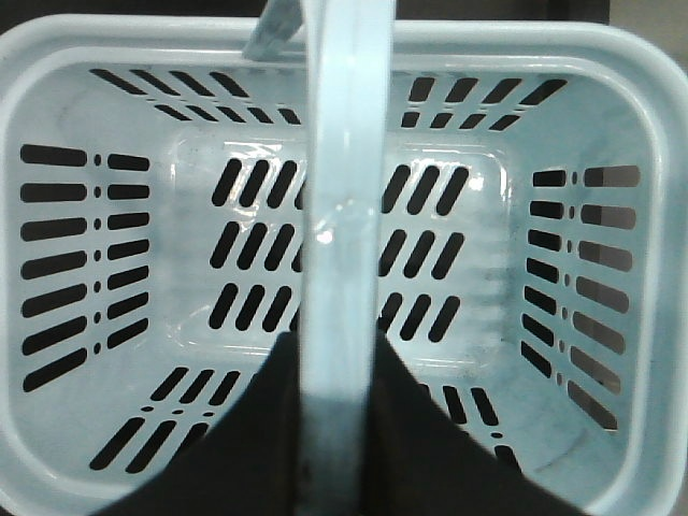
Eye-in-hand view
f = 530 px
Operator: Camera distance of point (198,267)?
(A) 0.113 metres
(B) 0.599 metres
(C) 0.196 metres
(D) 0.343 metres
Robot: D
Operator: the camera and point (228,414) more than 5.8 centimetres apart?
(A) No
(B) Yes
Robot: B
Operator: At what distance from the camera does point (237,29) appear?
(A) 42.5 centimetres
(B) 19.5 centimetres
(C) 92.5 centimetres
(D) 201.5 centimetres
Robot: B
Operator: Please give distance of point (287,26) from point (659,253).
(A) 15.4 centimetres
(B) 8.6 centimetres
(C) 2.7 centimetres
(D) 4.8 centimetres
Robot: A
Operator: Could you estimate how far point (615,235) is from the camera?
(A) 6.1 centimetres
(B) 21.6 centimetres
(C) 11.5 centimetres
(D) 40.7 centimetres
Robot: B
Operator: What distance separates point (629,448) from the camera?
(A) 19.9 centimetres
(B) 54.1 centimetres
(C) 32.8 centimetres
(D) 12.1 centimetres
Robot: A
